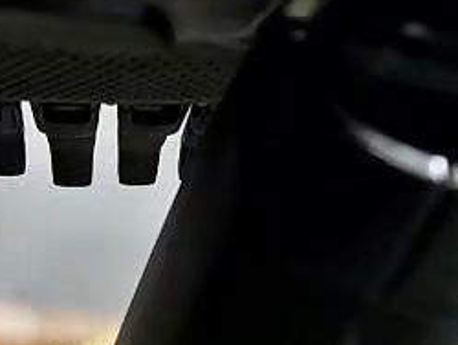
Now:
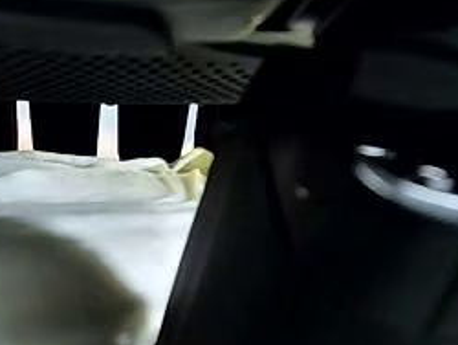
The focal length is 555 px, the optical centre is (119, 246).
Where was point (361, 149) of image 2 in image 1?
on the gripper
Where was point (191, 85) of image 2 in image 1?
on the gripper
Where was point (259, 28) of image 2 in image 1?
on the gripper
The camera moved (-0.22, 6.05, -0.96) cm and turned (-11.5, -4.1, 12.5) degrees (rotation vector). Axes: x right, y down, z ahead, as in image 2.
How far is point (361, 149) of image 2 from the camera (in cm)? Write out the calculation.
Match in image 1: it moves with the camera, so can't triangulate
Depth ≈ 4.8 cm
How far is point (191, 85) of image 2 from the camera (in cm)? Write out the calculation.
Match in image 1: it moves with the camera, so can't triangulate
Depth ≈ 7.4 cm
